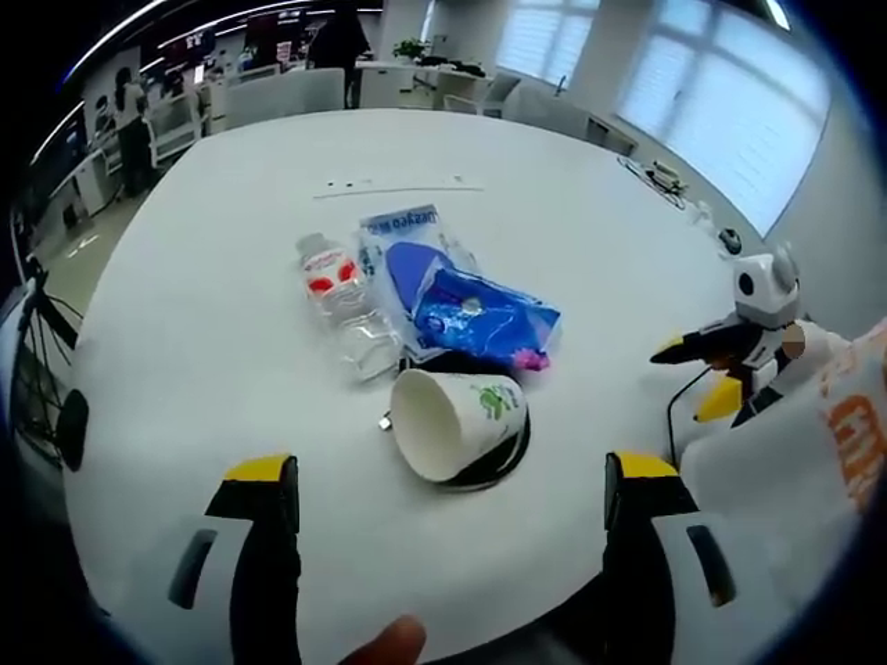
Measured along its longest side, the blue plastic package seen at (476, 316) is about 0.129 m.
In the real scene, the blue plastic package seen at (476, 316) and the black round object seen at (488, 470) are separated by 0.136 m, point to point.
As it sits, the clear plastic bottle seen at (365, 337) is 0.056 m tall.
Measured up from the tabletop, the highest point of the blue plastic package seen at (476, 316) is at 0.053 m.
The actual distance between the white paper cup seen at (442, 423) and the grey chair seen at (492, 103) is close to 2.783 m.
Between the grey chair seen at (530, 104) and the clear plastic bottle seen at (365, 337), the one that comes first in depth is the clear plastic bottle.
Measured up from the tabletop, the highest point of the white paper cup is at 0.086 m.
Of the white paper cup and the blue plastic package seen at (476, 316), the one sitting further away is the blue plastic package.
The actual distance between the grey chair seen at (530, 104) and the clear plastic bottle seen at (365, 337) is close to 1.521 m.
